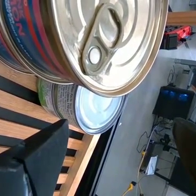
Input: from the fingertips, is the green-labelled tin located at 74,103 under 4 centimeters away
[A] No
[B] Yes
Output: A
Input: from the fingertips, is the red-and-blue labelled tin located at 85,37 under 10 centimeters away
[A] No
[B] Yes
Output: B
